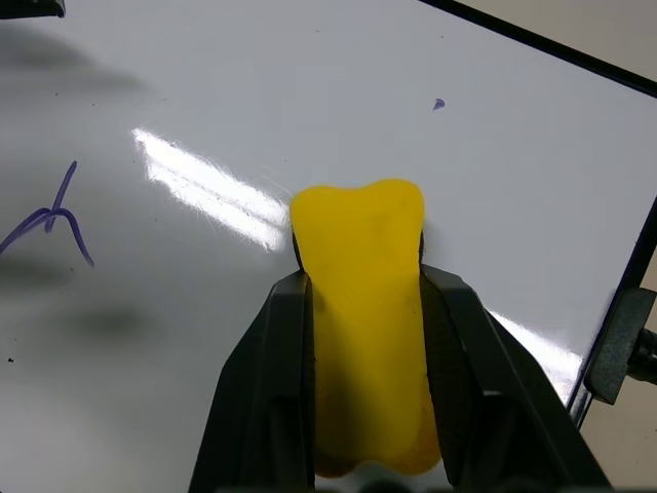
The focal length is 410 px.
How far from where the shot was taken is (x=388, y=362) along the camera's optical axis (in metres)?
0.090

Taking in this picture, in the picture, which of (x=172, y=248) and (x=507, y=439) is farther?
(x=172, y=248)

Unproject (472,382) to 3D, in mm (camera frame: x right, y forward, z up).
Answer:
(24, 64, -22)

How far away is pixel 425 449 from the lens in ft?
0.284

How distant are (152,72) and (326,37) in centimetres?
5.9

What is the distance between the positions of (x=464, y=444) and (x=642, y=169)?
11.0 centimetres

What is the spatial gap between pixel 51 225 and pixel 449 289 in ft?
0.371

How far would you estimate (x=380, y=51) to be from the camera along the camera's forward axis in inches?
5.31

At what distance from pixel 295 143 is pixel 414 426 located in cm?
8.7

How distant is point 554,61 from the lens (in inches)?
5.30

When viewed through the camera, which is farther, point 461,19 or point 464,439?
point 461,19

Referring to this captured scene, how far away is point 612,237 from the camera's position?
119 mm

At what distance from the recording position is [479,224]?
121 millimetres

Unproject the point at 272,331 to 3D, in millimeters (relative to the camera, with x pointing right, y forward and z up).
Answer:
(-9, 72, -15)

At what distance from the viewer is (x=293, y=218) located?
105 mm

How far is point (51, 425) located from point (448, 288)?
10.8cm

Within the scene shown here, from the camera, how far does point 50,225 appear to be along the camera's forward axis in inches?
4.68

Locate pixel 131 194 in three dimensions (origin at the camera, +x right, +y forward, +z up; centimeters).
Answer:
(-5.8, 12.3, 1.6)

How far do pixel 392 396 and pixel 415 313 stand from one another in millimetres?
19

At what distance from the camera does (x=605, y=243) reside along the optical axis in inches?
4.67

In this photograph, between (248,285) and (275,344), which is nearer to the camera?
(275,344)
